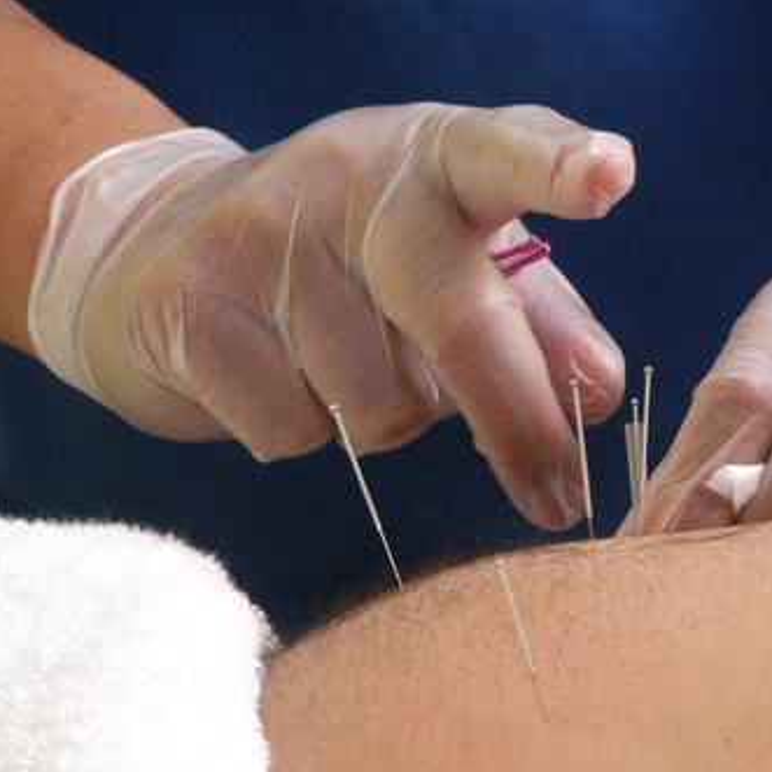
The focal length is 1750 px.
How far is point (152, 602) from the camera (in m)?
0.26
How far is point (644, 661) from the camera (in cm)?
27.9
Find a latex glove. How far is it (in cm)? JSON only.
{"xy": [337, 288], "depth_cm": 38.0}
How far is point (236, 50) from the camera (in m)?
0.45
